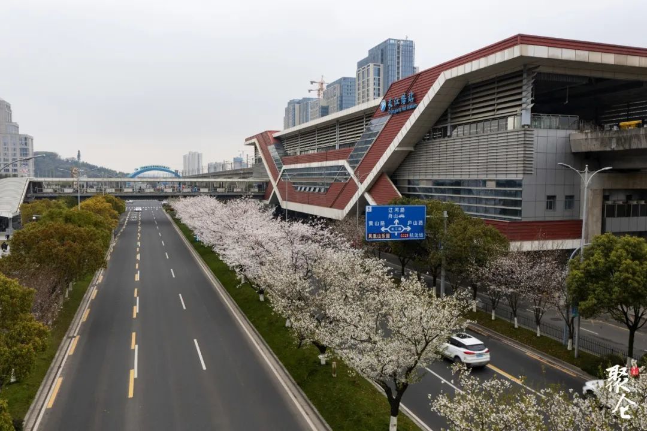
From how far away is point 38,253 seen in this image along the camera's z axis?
2717 centimetres

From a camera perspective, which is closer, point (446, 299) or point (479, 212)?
point (446, 299)

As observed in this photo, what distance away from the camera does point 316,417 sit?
1859 cm

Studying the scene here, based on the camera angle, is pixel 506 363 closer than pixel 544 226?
Yes

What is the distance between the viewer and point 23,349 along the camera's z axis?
16.1 m

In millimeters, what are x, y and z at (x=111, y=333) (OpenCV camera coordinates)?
(-13448, 7494, 28406)

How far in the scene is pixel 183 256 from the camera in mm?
57312

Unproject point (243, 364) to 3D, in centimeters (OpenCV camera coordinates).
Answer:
(-425, 792, 2377)

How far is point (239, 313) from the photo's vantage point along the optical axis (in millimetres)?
33188

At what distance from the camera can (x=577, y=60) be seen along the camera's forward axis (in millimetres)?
36250

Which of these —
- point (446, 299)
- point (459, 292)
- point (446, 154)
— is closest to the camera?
point (446, 299)

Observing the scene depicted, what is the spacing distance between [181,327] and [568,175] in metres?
34.0

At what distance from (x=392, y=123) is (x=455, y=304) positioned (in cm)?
3450

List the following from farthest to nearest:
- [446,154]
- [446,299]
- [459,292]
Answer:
1. [446,154]
2. [459,292]
3. [446,299]

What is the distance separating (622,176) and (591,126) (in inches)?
203

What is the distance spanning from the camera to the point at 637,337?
92.5ft

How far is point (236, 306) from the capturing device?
34781 millimetres

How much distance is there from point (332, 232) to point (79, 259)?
29.0 meters

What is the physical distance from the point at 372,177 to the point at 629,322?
34811 mm

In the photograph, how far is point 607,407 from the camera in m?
10.4

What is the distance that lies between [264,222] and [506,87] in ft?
84.2

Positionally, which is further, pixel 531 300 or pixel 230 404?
pixel 531 300

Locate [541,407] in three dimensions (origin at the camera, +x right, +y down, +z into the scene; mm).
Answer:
(5294, 4675, 10875)
